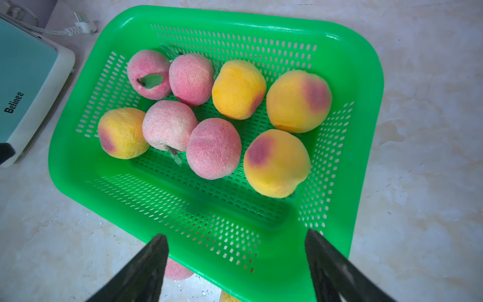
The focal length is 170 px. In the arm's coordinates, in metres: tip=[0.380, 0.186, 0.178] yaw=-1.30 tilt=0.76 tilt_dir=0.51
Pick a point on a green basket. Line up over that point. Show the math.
Green basket: at (235, 233)
Where the gripper would land: (260, 213)
Error right in the image: about -0.029 m
Error up in the image: about -0.020 m
Image right, in the arm's axes = (cos(yaw), sin(yaw)) = (cos(-1.30), sin(-1.30)) = (0.267, -0.964)
Image up, in the arm's axes = (-sin(yaw), cos(yaw)) = (0.964, 0.267)
Move = error right * image right + error up * image up = -0.029 * (0.267, -0.964) + (-0.020) * (0.964, 0.267) = (-0.027, 0.023) m
New position = tip + move = (0.380, 0.186) + (-0.027, 0.023) = (0.353, 0.209) m
Distance to move = sqrt((-0.027)^2 + 0.023^2) = 0.035 m
Already lined up (within 0.02 m)? 0.035 >= 0.02, so no
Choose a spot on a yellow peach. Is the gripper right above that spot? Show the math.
Yellow peach: at (275, 160)
Where the gripper would land: (260, 213)
Error right in the image: about 0.024 m
Error up in the image: about 0.058 m
Image right, in the arm's axes = (cos(yaw), sin(yaw)) = (cos(-1.30), sin(-1.30)) = (0.267, -0.964)
Image up, in the arm's axes = (-sin(yaw), cos(yaw)) = (0.964, 0.267)
Move = error right * image right + error up * image up = 0.024 * (0.267, -0.964) + 0.058 * (0.964, 0.267) = (0.062, -0.008) m
New position = tip + move = (0.380, 0.186) + (0.062, -0.008) = (0.442, 0.178) m
Distance to move = sqrt(0.062^2 + (-0.008)^2) = 0.063 m
Lined up (within 0.02 m)? 0.063 >= 0.02, so no
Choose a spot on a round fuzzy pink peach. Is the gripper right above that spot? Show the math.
Round fuzzy pink peach: at (148, 62)
Where the gripper would land: (260, 213)
Error right in the image: about -0.161 m
Error up in the image: about 0.209 m
Image right, in the arm's axes = (cos(yaw), sin(yaw)) = (cos(-1.30), sin(-1.30)) = (0.267, -0.964)
Image up, in the arm's axes = (-sin(yaw), cos(yaw)) = (0.964, 0.267)
Move = error right * image right + error up * image up = -0.161 * (0.267, -0.964) + 0.209 * (0.964, 0.267) = (0.158, 0.211) m
New position = tip + move = (0.380, 0.186) + (0.158, 0.211) = (0.538, 0.397) m
Distance to move = sqrt(0.158^2 + 0.211^2) = 0.264 m
Lined up (within 0.02 m)? 0.264 >= 0.02, so no
